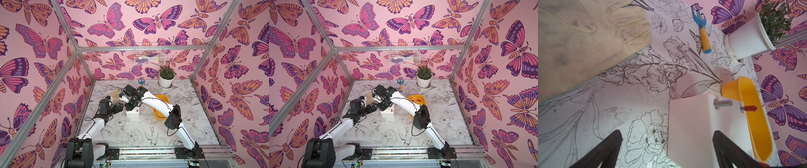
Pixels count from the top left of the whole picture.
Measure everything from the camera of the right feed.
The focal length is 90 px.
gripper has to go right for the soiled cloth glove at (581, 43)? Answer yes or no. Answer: No
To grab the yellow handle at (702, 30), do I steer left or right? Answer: right
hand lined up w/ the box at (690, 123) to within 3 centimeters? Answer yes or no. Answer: No
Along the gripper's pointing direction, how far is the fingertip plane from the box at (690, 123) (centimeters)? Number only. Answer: 4.7
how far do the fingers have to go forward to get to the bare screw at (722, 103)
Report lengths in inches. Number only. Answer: 1.6
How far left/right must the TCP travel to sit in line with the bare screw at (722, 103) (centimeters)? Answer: right by 7.5
